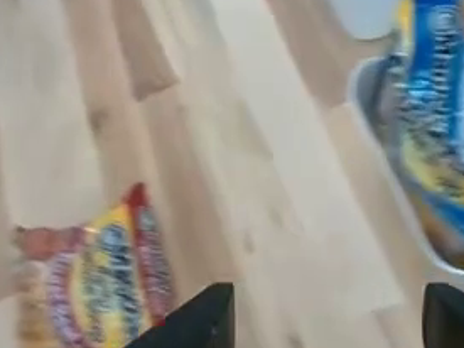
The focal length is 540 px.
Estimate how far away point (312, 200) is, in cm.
38.0
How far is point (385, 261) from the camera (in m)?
0.352
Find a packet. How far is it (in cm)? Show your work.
Pixel: (91, 277)
Endpoints: (20, 315), (166, 262)
Size in the image = sqrt((166 - 20)^2 + (315 - 262)^2) = 155 px
Real size: about 10.6 cm
Depth = focal length * real size / size in the image = 540 * 10.6 / 155 = 36.9 cm
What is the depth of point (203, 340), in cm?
7.8
